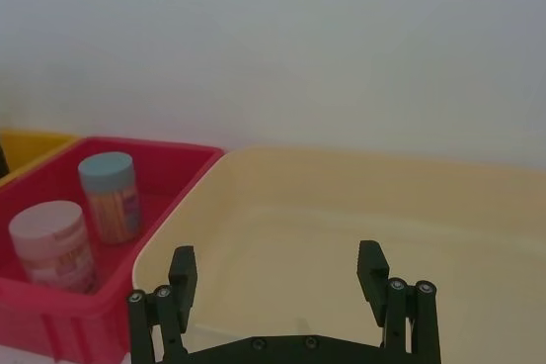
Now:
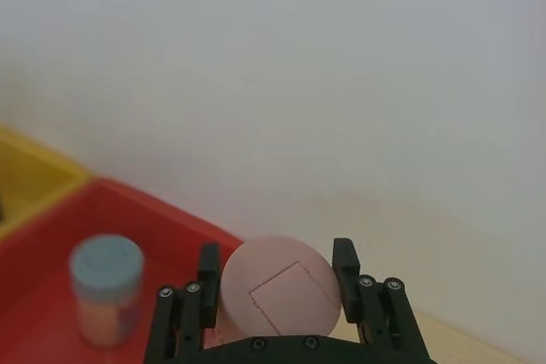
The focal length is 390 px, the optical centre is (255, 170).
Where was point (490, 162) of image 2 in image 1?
[340, 4]
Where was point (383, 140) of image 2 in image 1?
[273, 16]
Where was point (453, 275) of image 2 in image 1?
[358, 107]
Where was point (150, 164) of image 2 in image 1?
[124, 110]
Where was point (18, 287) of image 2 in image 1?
hidden
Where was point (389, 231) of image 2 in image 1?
[303, 88]
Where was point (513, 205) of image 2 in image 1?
[367, 30]
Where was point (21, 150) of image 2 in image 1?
[21, 136]
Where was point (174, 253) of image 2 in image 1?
[159, 176]
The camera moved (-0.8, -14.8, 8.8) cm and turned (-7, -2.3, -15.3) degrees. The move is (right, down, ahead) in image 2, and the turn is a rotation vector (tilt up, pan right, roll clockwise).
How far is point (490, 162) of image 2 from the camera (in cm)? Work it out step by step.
In image 1: (340, 4)
Lens distortion: small
With the camera's turn undone = (340, 4) rotated by (7, 2.3, 15.3) degrees = (412, -24)
Shift in y = -24 - 162 = -186 px
Pixels from centre = -24 - 170 = -194 px
Depth = (focal length · move down - pixels from centre · move ahead) / shift = (390 · (-14.8) - (-194) · 8.8) / (-186) = (-5772 - (-1707.2)) / (-186) = -4064.8 / (-186) = 21.9 cm
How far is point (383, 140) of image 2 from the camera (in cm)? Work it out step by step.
In image 1: (273, 16)
Lens distortion: small
With the camera's turn undone = (273, 16) rotated by (7, 2.3, 15.3) degrees = (339, -29)
Shift in y = -29 - 140 = -169 px
Pixels from centre = -29 - 170 = -199 px
Depth = (focal length · move down - pixels from centre · move ahead) / shift = (390 · (-14.8) - (-199) · 8.8) / (-169) = (-5772 - (-1751.2)) / (-169) = -4020.8 / (-169) = 23.8 cm
